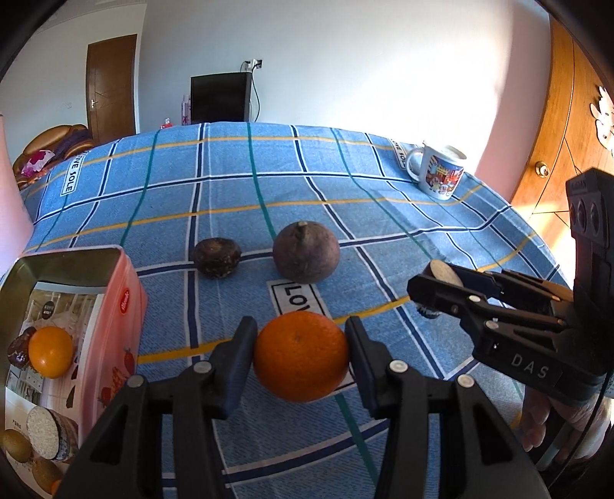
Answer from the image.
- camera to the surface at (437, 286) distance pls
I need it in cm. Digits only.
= 12.5
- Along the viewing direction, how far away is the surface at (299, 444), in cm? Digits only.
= 9.7
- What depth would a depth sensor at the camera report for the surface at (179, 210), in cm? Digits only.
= 23.4
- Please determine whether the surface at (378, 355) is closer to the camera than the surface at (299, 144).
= yes
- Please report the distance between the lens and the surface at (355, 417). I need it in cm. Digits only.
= 11.2
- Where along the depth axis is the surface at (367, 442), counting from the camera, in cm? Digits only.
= 10.0
